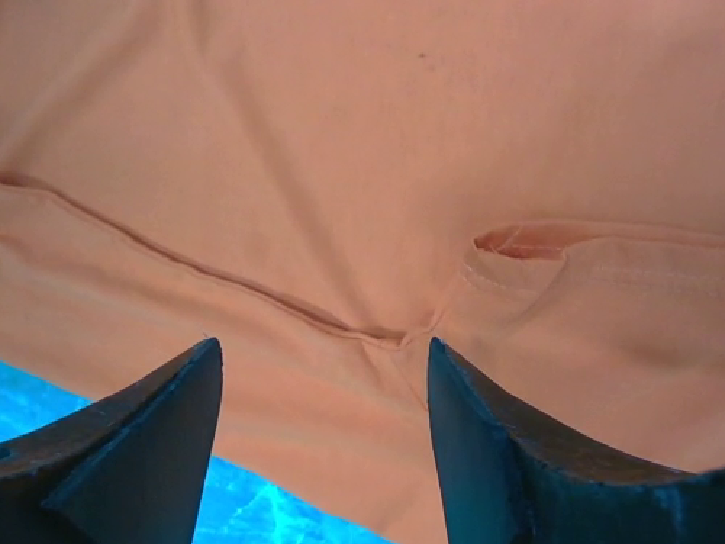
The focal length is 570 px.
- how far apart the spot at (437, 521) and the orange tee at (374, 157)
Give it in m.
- 0.17 m
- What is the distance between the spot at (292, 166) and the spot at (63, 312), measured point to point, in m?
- 0.16 m
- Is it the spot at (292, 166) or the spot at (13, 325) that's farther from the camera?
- The spot at (13, 325)
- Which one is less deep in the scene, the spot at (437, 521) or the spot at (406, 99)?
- The spot at (406, 99)
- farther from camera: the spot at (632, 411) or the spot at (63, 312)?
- The spot at (63, 312)
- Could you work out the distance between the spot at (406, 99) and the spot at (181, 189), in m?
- 0.11 m
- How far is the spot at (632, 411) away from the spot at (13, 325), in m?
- 0.32 m
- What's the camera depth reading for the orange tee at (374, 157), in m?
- 0.24 m
